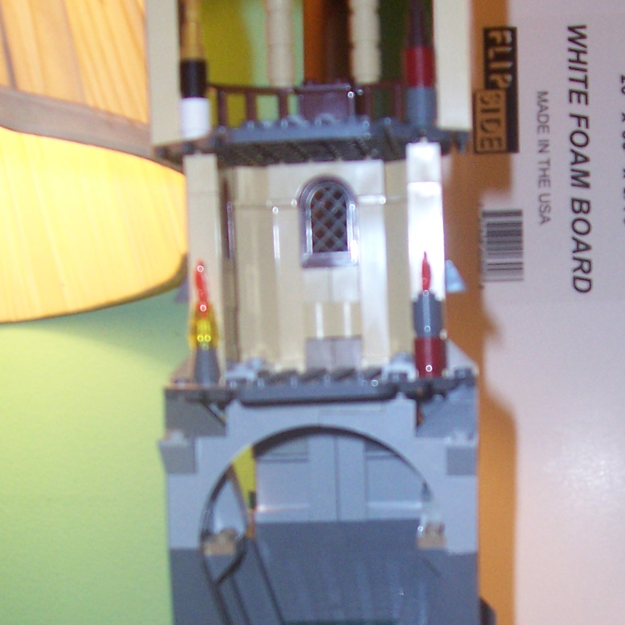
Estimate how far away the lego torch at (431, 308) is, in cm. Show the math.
Edges: (425, 255), (431, 376)
Physical span ≈ 3.1 cm
Apparent span = sqrt((431 - 425)^2 + (376 - 255)^2) = 121 px
Focal length ≈ 1430 px
Distance from the camera = focal length * physical span / apparent span = 1430 * 3.1 / 121 = 36.6 cm
